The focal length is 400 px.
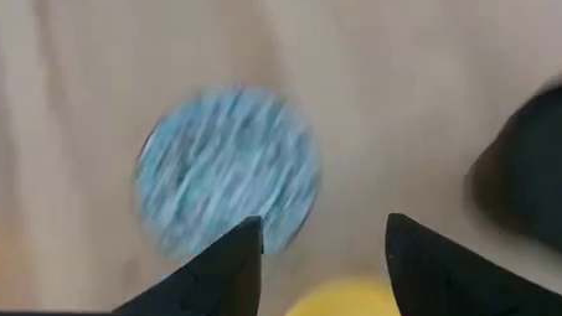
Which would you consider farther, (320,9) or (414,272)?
(320,9)

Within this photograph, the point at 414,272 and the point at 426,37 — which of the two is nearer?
the point at 414,272

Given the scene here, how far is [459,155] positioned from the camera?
12.70 inches

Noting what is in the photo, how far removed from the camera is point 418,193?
1.040 ft

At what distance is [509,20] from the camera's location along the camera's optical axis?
346 millimetres

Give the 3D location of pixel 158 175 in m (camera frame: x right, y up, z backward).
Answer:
(-0.083, -0.012, -0.270)

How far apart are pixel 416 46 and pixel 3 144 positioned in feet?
1.178

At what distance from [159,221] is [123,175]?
8.3 centimetres

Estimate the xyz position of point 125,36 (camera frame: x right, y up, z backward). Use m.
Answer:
(-0.136, 0.107, -0.353)

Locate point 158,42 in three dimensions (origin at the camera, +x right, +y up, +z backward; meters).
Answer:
(-0.107, 0.101, -0.351)

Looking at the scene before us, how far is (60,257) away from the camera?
31.4 cm

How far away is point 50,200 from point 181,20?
18.7cm

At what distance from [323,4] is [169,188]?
0.210 m

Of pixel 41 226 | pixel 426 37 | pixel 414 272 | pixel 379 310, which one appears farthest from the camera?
pixel 426 37

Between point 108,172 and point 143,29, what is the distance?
0.426ft

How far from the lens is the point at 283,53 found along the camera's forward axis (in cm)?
34.5

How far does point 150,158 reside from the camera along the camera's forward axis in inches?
10.73

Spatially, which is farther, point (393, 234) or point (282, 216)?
point (282, 216)

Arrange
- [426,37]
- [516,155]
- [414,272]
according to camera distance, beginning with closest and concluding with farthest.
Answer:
[414,272] < [516,155] < [426,37]

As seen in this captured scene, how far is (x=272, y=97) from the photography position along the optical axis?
337 millimetres

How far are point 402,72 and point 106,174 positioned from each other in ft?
0.853

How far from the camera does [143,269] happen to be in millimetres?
310

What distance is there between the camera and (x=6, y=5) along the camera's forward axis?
36.3 cm
